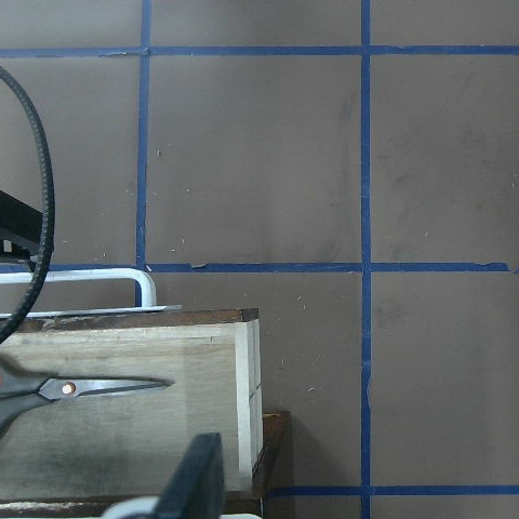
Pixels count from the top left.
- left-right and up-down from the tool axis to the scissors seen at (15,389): 24 centimeters left and 5 centimeters down.
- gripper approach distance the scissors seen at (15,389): 19 centimeters.
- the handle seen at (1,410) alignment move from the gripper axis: 25 centimeters left and 7 centimeters down.
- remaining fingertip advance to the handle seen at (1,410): 18 centimeters.
